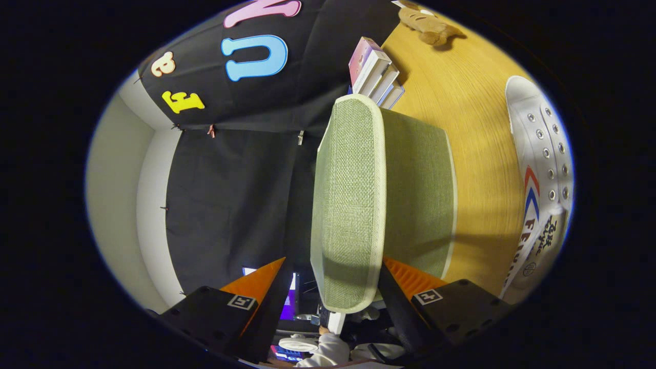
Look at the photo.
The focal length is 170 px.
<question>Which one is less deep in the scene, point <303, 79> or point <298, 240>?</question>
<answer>point <303, 79></answer>
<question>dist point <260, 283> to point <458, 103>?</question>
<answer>13.2 in</answer>
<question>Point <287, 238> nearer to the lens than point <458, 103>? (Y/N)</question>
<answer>N</answer>
